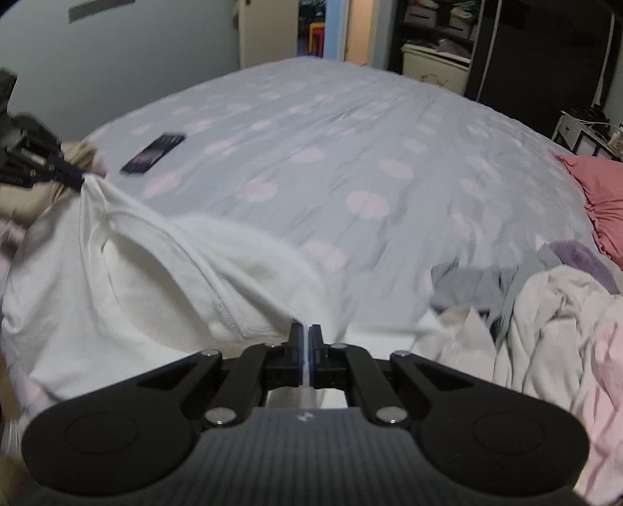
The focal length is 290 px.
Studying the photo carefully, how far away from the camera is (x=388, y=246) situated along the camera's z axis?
391 mm

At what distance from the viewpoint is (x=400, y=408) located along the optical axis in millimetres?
59

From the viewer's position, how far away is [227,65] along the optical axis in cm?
169.9

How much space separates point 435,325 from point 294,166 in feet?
1.193

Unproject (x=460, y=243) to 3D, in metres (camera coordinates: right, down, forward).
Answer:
(0.232, -0.029, 0.407)

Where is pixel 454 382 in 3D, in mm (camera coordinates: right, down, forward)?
(41, 34, 70)

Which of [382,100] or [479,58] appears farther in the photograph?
[479,58]

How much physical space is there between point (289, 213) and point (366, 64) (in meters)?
2.218

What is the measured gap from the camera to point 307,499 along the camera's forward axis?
0.034m

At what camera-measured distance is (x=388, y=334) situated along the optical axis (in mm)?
269

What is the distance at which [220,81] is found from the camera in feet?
3.068

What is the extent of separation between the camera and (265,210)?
1.392ft

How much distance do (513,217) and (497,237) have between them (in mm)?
102

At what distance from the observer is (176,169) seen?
1.613ft

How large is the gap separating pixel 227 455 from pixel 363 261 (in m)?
0.340

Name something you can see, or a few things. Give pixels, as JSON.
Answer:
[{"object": "white garment", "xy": [129, 280]}]

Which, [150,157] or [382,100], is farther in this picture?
[382,100]

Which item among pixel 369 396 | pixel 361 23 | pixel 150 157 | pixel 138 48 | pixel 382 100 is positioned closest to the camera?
pixel 369 396
